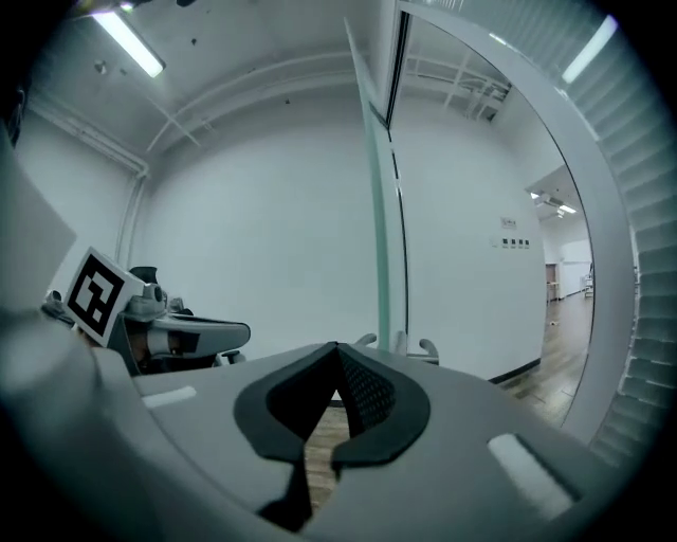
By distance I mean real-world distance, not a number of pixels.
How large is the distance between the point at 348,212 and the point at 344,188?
8.19 inches

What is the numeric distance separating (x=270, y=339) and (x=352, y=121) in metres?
2.173

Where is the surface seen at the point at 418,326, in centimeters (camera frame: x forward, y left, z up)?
(91.1, -50.2, -38.2)

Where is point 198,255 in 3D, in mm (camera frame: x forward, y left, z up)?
(1311, 1423, 105)

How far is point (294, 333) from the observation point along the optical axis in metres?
1.197

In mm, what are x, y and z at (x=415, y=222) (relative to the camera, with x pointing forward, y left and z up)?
(957, -495, 280)

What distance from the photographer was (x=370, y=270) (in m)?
1.113

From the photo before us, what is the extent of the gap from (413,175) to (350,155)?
57.4cm

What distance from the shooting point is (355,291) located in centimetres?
112.1

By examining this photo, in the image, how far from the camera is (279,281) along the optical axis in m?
1.236

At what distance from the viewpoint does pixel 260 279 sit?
4.094ft

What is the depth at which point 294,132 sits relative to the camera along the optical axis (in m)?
1.352

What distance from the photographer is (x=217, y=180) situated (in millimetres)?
1371

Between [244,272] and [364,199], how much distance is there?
115.6 cm

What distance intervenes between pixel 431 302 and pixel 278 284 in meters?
1.122

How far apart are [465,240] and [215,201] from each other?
2.253 m

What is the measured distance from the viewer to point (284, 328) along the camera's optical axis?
1208 millimetres

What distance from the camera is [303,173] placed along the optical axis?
1283 millimetres
